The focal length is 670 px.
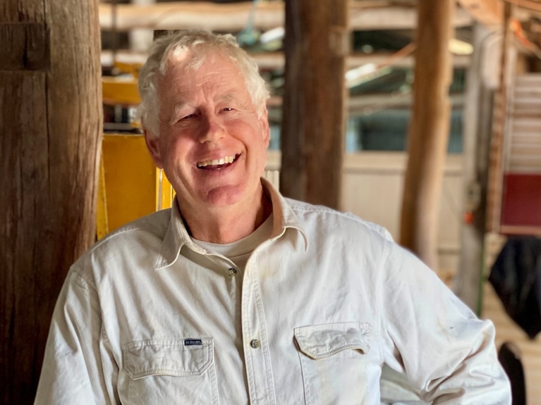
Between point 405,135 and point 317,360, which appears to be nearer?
point 317,360

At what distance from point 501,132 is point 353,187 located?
2.68 m

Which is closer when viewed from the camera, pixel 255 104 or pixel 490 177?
pixel 255 104

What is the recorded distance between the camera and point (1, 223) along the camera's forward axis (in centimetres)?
176

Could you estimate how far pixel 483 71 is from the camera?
20.7ft

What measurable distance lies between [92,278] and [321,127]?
2548 mm

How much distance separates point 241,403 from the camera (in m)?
1.44

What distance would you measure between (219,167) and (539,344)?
4.51 metres

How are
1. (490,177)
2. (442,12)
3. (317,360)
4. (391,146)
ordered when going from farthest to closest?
(391,146) > (490,177) > (442,12) > (317,360)

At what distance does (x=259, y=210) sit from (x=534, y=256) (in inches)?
149

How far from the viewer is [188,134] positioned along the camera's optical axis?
5.07 ft

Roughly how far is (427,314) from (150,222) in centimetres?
69

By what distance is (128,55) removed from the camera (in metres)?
6.78

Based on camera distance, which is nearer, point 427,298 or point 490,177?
point 427,298

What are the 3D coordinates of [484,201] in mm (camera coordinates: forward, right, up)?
(6151, 1941, 13)

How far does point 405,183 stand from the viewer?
17.4 feet

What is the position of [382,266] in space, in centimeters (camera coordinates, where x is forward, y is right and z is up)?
(155, 26, -15)

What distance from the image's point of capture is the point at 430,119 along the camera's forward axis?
5114 mm

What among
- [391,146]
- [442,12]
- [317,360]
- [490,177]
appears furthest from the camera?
[391,146]

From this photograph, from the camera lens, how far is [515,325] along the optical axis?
5.37 m

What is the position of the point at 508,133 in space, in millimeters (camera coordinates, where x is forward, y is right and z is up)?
(6170, 2164, 629)

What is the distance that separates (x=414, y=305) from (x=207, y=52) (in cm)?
75

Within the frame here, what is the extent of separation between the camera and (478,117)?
20.6 feet
